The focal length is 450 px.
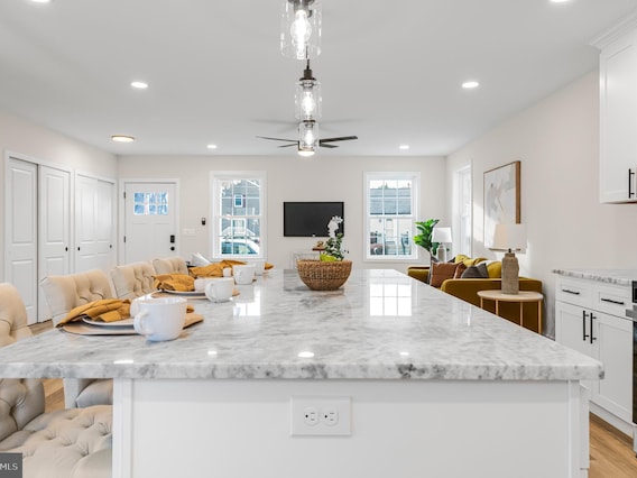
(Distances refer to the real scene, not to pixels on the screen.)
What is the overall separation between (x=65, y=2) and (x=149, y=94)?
171 cm

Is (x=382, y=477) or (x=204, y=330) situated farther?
(x=204, y=330)

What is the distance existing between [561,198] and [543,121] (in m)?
0.84

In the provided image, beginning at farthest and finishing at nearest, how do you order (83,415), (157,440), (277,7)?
(277,7) → (83,415) → (157,440)

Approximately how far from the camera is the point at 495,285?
4.45 metres

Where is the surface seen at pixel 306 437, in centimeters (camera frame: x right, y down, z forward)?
(-2, 37, 84)

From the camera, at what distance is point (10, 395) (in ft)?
3.87

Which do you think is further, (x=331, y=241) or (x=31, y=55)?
(x=31, y=55)

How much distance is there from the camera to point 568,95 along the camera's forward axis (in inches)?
160

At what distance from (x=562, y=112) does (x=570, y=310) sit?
2029 mm

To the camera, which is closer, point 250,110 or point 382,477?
point 382,477

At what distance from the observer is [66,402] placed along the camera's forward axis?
5.40ft

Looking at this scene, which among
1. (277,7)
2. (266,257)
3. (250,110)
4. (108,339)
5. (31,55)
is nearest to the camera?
(108,339)

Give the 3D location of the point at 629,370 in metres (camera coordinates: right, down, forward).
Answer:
(1.64, 0.70, 2.44)

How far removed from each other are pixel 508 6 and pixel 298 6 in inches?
65.0

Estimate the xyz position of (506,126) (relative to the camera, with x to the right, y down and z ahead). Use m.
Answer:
(2.18, -1.31, 5.33)

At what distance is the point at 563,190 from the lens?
4125 millimetres

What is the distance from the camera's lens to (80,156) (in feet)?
21.2

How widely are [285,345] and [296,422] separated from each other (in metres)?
0.17

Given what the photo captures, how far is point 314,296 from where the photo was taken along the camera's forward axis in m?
1.75

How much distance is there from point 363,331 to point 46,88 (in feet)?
14.2

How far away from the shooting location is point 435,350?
91 cm

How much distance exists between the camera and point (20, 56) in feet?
11.1
